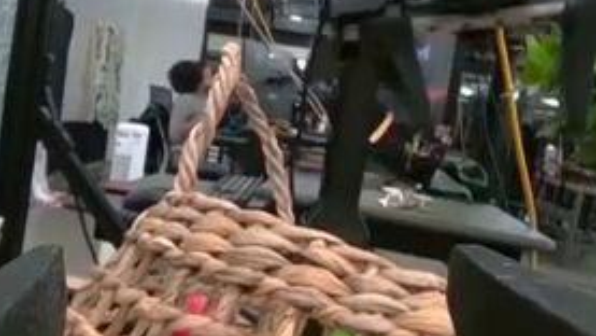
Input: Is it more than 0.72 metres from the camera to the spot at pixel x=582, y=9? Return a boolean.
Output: false
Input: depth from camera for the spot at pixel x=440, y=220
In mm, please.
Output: about 1136 millimetres
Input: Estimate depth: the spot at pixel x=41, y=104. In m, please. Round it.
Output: about 0.74 metres
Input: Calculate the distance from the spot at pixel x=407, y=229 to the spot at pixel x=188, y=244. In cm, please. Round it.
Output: about 87 centimetres
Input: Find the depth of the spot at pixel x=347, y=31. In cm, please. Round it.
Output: about 48 centimetres
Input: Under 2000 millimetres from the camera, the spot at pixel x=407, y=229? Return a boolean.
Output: true
